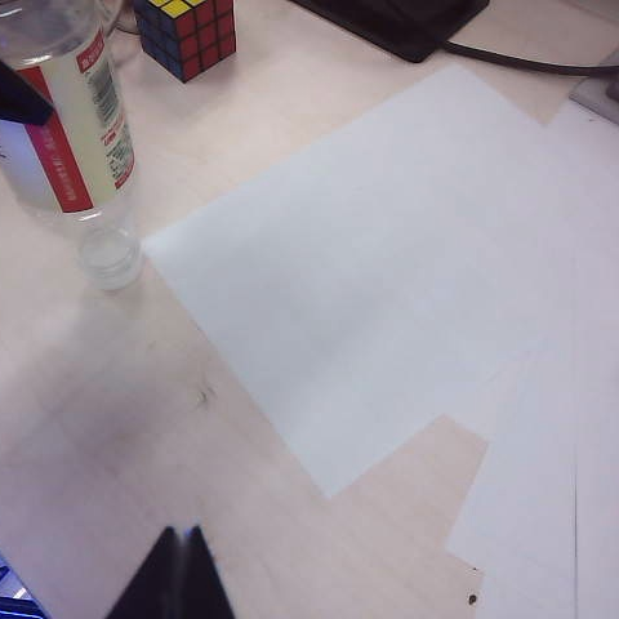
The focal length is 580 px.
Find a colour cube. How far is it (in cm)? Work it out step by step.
Pixel: (186, 35)
Edges: (141, 41), (235, 41)
Span in pixels = 235 - 141 = 94 px
Real span: about 7.8 cm
Depth = focal length * real span / span in pixels = 580 * 7.8 / 94 = 48.1 cm
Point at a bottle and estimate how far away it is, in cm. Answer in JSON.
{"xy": [68, 167], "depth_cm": 25.2}
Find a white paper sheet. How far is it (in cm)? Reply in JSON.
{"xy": [359, 283], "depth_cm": 38.2}
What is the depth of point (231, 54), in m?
0.49
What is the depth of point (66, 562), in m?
0.31
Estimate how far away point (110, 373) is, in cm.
36.1
